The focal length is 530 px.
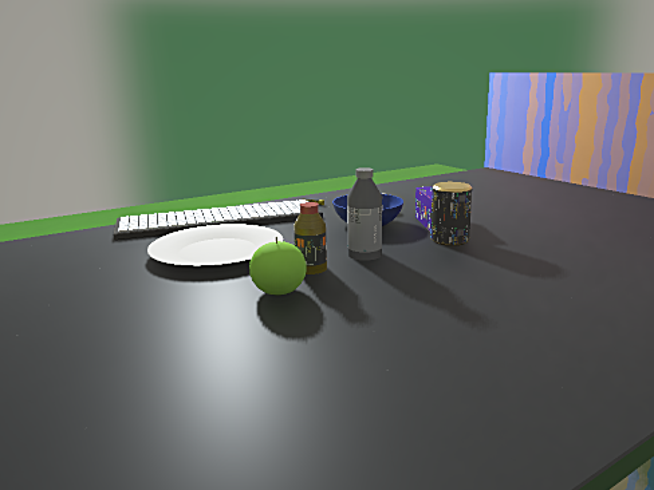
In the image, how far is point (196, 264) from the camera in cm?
89.2

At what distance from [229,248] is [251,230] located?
3.33 inches

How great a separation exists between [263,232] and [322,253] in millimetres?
224

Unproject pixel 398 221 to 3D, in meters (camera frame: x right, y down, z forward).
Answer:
(0.158, -0.052, 1.164)

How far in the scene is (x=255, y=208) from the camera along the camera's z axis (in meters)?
1.239

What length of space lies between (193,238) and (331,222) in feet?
0.966

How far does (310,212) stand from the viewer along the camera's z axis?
858 millimetres

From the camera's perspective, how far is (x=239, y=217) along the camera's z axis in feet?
3.816

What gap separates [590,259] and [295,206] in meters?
0.638

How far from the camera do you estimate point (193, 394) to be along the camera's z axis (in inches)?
22.35

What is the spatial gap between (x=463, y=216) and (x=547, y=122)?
752 mm

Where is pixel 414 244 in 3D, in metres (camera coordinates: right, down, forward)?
(0.168, -0.002, 1.012)

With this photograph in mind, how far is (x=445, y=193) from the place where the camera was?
0.966 metres

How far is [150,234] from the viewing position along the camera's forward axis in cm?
110.2

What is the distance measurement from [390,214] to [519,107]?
2.600ft

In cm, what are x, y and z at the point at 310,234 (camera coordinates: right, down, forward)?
(-2.7, -1.7, 85.8)

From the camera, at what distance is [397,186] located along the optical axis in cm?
150.5

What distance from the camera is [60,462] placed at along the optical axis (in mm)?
479
